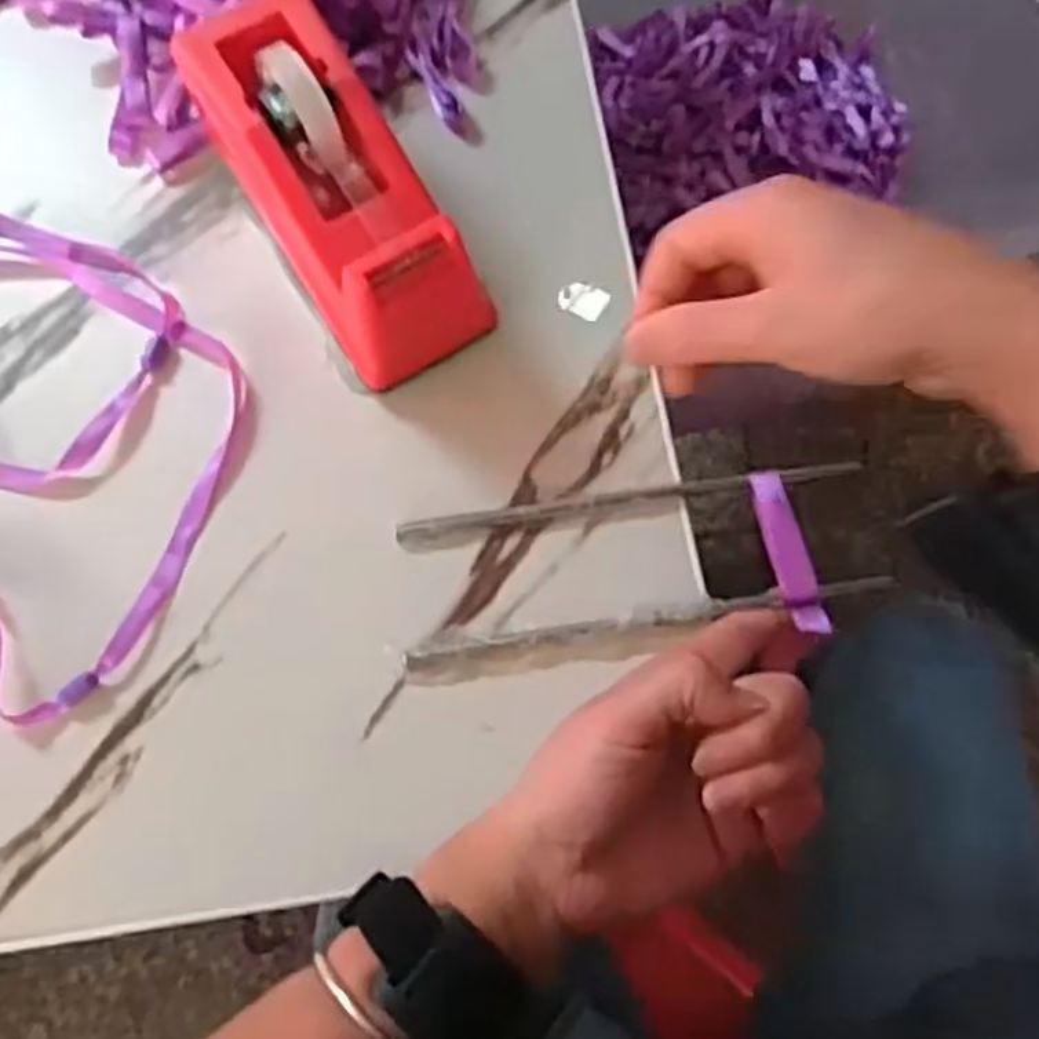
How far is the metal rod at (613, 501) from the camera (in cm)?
38.9
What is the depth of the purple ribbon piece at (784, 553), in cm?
37.3
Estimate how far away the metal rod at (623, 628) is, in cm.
36.9
